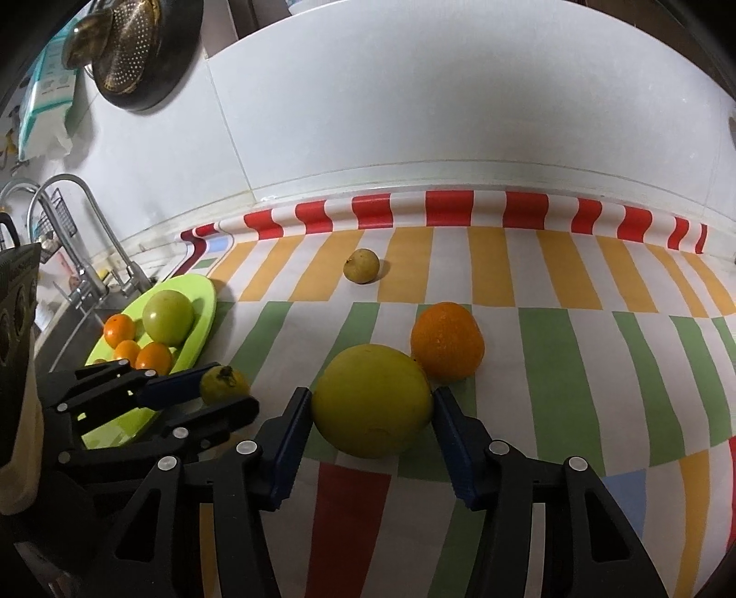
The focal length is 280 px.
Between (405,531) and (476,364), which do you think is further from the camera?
(476,364)

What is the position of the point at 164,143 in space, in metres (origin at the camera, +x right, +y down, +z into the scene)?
(-0.283, -0.235, 0.253)

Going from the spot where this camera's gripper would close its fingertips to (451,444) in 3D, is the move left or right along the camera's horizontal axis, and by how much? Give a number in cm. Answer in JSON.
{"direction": "right", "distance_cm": 2.6}

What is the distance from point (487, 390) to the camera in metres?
0.139

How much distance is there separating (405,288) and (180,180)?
352 mm

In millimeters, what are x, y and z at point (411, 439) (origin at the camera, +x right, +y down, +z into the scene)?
(16, 49, 105)

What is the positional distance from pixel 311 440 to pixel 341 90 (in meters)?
0.282

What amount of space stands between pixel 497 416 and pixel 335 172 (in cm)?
26.4

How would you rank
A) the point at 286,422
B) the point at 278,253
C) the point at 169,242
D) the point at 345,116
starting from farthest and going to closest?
the point at 169,242 > the point at 278,253 > the point at 345,116 > the point at 286,422

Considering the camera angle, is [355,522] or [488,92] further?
[488,92]

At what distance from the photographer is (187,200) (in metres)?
0.323

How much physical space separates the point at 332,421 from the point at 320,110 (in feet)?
0.878

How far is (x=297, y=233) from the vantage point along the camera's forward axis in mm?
308

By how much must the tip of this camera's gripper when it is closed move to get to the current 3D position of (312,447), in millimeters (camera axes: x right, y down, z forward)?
(-33, 33, 6)

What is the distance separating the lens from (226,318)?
228 mm

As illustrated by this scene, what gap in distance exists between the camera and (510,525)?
4.5cm

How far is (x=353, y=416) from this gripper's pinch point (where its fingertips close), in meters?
0.031

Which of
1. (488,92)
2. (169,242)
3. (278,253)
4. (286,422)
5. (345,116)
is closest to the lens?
(286,422)

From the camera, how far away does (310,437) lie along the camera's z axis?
14.0cm

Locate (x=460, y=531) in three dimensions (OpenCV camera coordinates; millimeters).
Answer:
(38, 93, 93)

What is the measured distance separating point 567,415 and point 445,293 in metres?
0.117

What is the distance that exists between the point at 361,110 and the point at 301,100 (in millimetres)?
61

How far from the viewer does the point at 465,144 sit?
0.713 feet

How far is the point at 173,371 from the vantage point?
0.174m

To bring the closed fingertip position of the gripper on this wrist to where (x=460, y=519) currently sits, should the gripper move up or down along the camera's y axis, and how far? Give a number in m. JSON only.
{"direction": "down", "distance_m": 0.053}

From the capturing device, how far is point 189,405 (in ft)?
0.541

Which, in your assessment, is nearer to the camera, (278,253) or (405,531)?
(405,531)
